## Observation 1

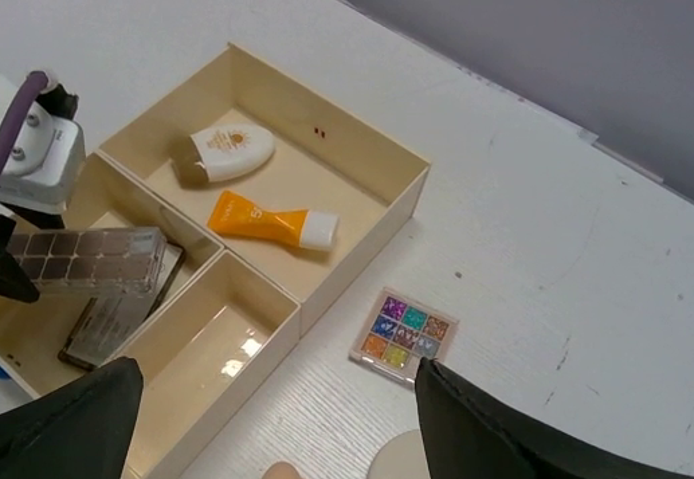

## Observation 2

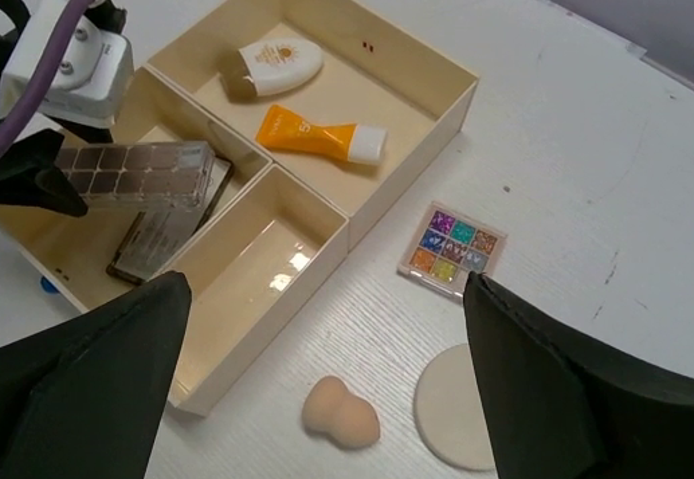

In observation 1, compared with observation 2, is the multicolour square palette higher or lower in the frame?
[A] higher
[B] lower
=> B
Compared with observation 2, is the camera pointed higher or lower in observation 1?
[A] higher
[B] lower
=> A
